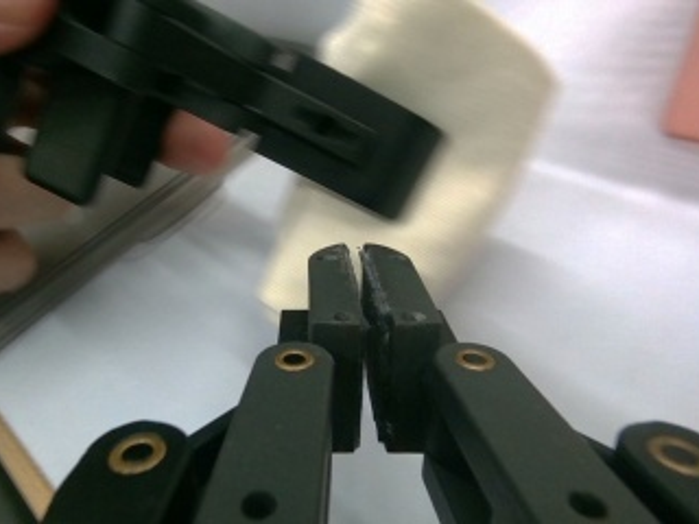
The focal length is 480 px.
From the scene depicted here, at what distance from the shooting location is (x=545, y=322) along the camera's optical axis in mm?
131

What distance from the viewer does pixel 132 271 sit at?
6.55 inches

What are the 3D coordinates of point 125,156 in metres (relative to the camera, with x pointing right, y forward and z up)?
(-0.059, 0.121, 0.028)

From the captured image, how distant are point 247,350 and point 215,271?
36 millimetres

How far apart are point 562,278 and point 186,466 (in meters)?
0.12

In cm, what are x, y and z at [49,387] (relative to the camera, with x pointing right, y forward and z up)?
(-9.1, 13.8, -3.8)

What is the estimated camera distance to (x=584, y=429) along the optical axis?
111 mm

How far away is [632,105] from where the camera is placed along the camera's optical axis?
7.48 inches

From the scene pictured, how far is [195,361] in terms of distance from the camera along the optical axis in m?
0.14

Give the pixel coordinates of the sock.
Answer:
(446,143)

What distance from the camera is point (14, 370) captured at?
0.14 m

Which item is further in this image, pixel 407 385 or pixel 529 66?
pixel 529 66

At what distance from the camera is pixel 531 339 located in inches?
5.04

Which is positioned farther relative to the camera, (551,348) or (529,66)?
(551,348)

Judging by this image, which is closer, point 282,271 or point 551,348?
point 282,271

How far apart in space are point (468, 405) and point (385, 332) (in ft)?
0.06

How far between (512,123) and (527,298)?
0.05 meters

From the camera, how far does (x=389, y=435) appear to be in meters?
0.08
